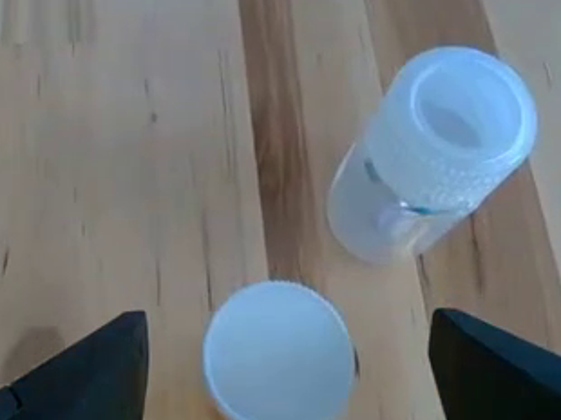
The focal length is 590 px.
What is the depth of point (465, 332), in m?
0.092
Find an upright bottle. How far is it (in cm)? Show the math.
Location: (279, 357)
Opposite edges: (203, 359), (357, 359)
Size in pixels = 357 - 203 = 154 px
Physical size: about 2.6 cm
Depth = focal length * physical size / size in pixels = 590 * 2.6 / 154 = 10.0 cm
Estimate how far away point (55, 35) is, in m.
0.191
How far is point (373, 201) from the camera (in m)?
0.142
